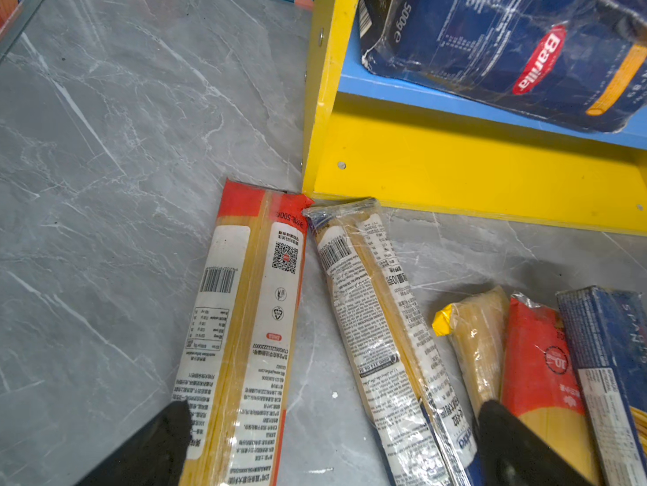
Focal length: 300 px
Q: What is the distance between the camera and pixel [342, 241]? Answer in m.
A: Around 0.276 m.
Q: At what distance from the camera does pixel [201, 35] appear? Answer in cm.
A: Around 38.7 cm.
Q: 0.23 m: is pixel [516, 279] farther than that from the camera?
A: yes
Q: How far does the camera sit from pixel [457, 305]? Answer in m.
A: It's 0.273 m away.
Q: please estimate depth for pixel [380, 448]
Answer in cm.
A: 23.1 cm.
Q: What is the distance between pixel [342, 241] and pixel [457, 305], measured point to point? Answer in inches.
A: Roughly 4.8 in in a straight line.
